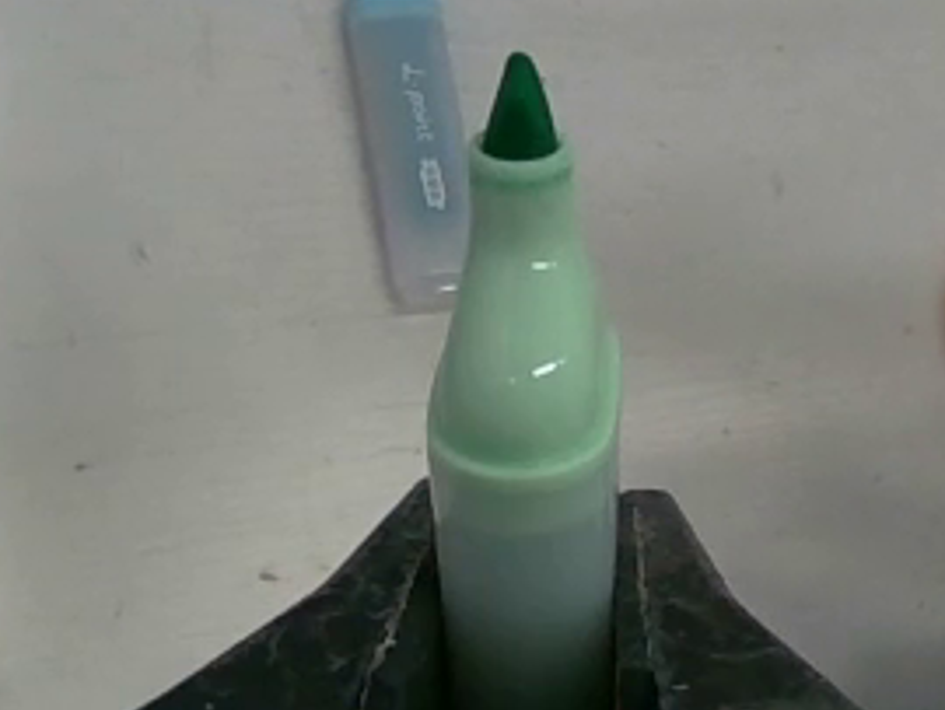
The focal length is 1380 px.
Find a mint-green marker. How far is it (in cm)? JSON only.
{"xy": [526, 403], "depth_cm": 9.9}
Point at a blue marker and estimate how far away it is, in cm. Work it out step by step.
Position in the image: (393, 15)
Opposite edges: (360, 122), (457, 105)
Apparent size = √((457 - 360)² + (122 - 105)²) = 98 px
True size ≈ 2.4 cm
Depth = focal length · true size / apparent size = 1380 · 2.4 / 98 = 33.8 cm
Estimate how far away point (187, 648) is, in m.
0.300
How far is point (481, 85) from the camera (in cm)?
35.9
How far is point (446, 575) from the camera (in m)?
0.109
